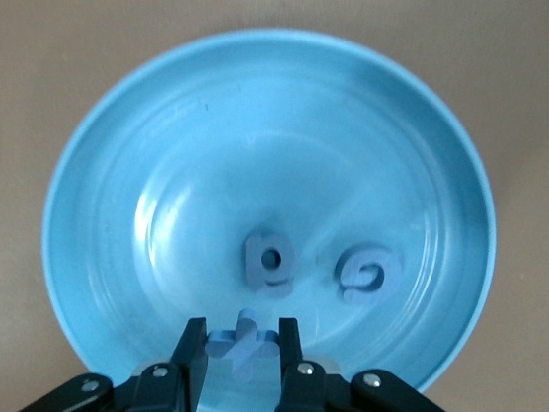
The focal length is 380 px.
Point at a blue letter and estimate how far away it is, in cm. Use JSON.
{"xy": [242, 344], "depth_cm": 14.9}
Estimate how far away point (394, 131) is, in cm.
16.9
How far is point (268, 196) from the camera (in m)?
0.183
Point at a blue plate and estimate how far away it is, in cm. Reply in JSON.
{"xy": [107, 199], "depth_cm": 17.6}
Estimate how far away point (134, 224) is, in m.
0.183
